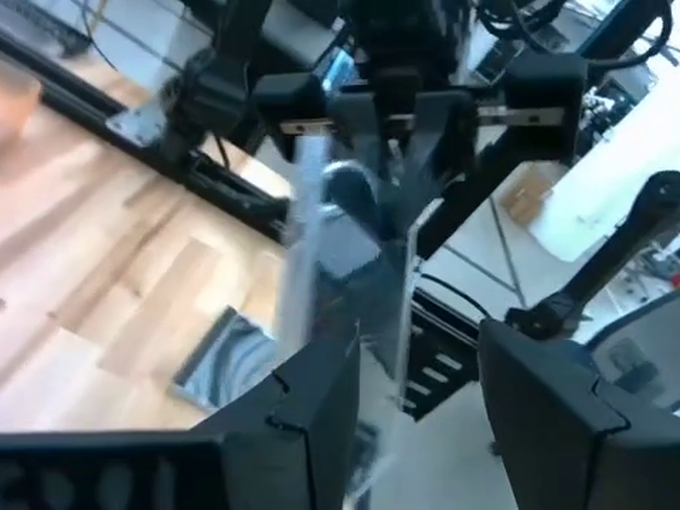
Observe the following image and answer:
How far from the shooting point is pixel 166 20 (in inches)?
128.04

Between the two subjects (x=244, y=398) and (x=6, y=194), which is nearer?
(x=244, y=398)

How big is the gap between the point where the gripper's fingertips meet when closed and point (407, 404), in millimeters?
769

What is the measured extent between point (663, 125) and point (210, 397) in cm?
455.4

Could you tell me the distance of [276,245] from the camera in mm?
682

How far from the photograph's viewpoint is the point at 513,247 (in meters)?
3.89

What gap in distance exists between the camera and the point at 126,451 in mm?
36

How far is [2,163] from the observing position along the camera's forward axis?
20.34 inches

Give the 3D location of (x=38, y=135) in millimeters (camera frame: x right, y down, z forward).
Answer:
(-356, -142, 576)

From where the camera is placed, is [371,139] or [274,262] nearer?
[371,139]

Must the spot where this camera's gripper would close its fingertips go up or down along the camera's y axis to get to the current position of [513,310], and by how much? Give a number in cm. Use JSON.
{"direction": "down", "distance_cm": 7.5}

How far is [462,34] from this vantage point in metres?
0.26

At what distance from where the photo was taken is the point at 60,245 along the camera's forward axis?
485mm

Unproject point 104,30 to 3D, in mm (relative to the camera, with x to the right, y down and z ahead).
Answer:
(-1320, -1265, 2702)

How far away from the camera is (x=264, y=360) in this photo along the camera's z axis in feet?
1.70

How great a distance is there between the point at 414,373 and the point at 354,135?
1.991 feet

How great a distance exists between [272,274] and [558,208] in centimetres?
424.9

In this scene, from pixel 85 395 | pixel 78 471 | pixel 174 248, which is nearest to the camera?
pixel 78 471

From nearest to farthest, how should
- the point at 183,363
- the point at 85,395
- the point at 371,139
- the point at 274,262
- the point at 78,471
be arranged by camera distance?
the point at 78,471 < the point at 371,139 < the point at 85,395 < the point at 183,363 < the point at 274,262

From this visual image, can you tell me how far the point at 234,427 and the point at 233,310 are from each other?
50.0 centimetres

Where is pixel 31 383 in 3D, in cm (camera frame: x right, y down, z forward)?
(-24.3, 10.2, 38.3)

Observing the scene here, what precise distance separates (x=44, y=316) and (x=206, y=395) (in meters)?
0.16

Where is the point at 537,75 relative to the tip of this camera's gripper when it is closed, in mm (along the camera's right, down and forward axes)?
(80, -110, 115)

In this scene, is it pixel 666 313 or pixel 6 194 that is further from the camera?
pixel 666 313

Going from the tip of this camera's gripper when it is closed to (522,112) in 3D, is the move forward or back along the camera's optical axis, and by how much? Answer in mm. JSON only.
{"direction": "forward", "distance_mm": 132}

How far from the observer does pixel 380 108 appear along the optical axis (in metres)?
0.26

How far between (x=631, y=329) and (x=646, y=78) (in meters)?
3.20
